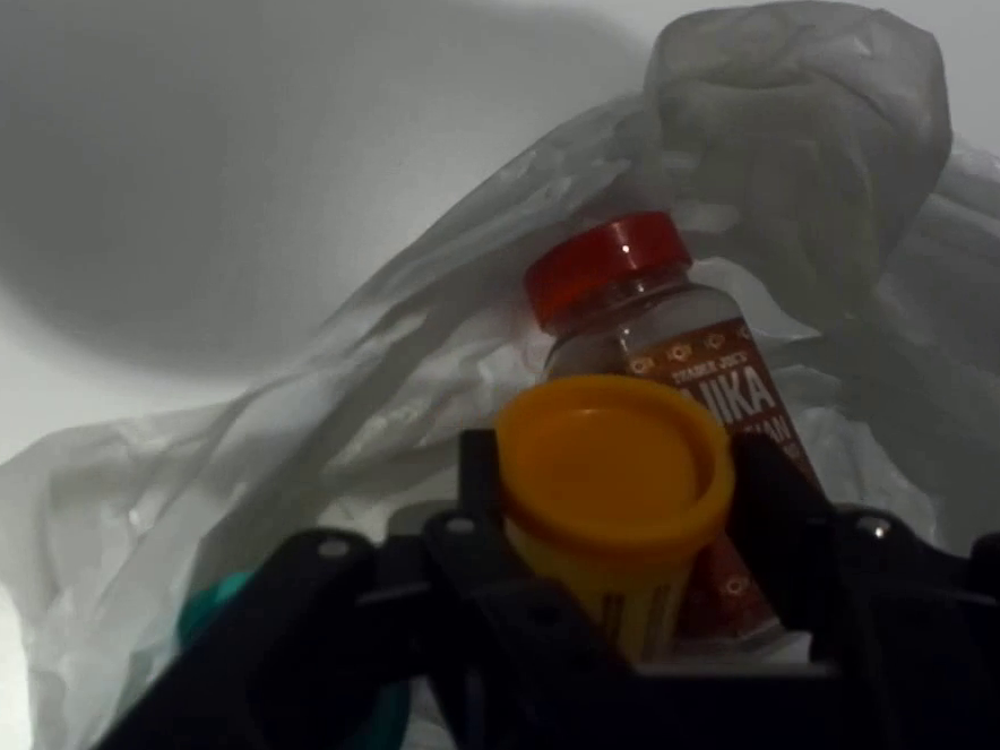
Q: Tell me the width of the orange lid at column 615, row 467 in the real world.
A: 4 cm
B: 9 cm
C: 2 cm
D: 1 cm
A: A: 4 cm
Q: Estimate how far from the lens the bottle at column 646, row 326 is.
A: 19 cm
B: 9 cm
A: A: 19 cm
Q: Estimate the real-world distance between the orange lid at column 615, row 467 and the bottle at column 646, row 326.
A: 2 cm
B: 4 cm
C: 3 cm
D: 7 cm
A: B: 4 cm
